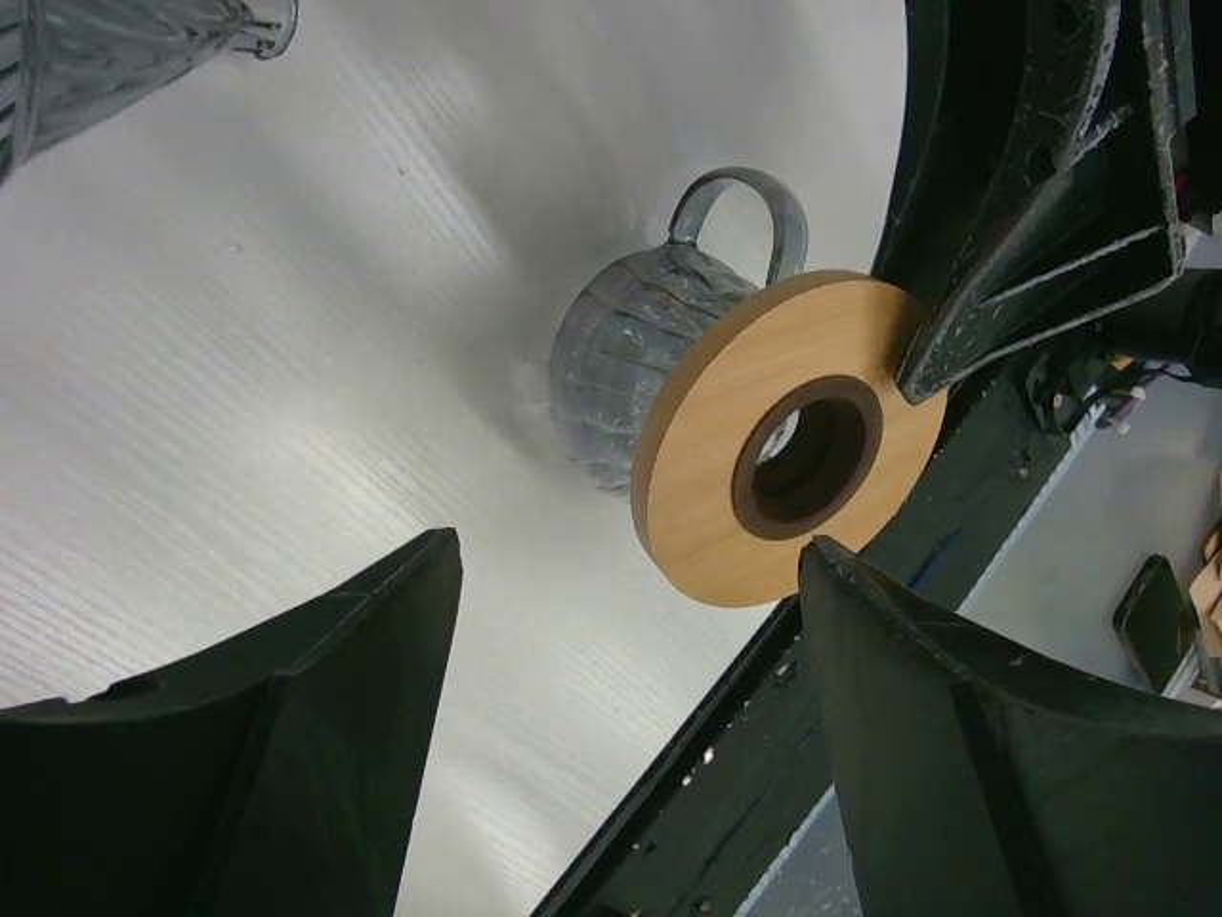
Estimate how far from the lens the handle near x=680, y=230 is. Maybe 30.2cm.
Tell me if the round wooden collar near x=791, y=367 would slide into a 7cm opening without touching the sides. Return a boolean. False
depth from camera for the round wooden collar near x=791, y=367 Its depth is about 22.1cm.
